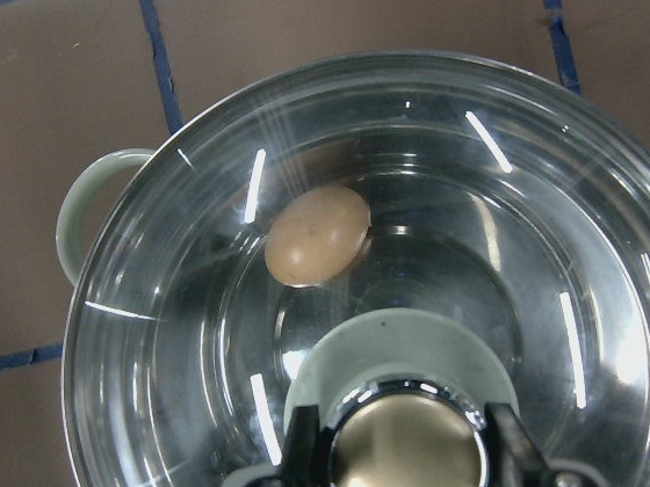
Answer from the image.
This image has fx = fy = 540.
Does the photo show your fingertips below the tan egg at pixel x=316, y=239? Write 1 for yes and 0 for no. 1
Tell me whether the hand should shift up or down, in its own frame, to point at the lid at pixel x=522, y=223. up
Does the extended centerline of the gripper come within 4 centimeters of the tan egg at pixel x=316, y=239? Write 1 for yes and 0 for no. 0
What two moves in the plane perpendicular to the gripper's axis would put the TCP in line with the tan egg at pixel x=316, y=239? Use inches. left 1.3 inches / up 2.0 inches
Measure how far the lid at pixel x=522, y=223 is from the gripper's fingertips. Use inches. ~4.9 inches
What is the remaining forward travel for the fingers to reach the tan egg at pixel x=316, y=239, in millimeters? ~102 millimeters
